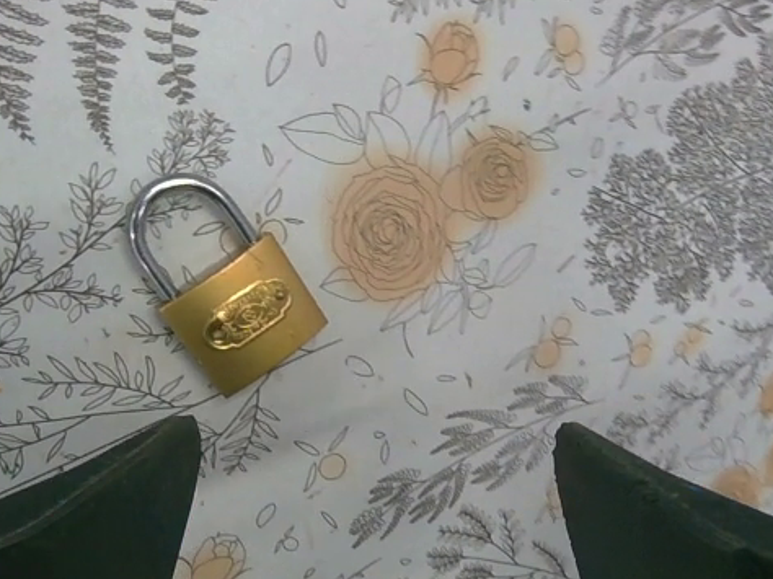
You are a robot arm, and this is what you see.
Is the separation between the brass padlock and the tool tip below 4 inches?
Answer:
Yes.
